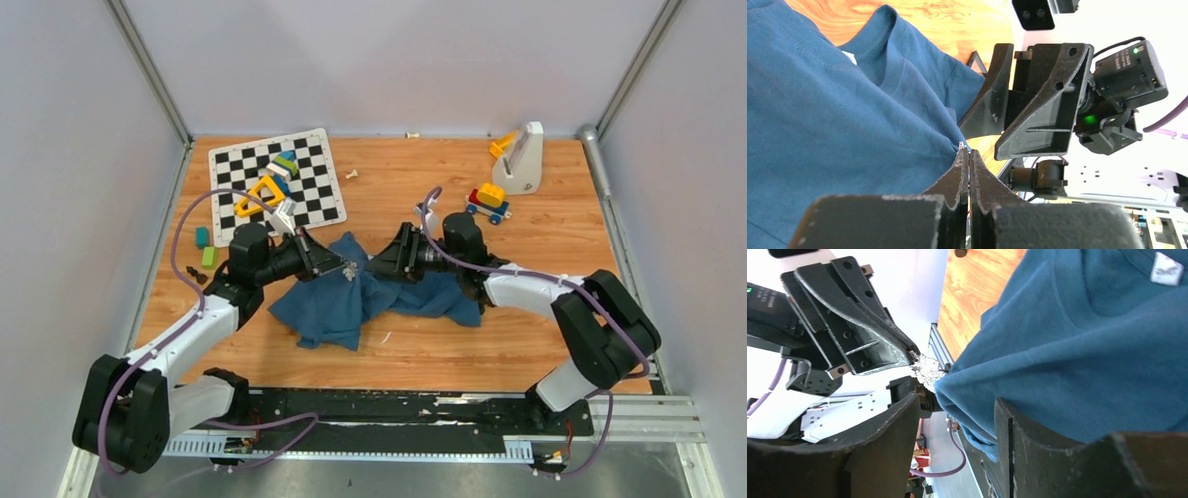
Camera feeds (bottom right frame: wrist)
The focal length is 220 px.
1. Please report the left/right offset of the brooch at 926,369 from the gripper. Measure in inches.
left 0.9 inches
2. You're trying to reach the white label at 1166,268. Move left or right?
right
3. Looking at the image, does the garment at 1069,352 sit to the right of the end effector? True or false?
true
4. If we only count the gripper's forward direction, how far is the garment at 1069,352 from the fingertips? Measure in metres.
0.015 metres
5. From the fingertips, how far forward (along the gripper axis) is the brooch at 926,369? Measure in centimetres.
2.4 centimetres
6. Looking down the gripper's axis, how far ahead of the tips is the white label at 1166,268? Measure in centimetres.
7.0 centimetres
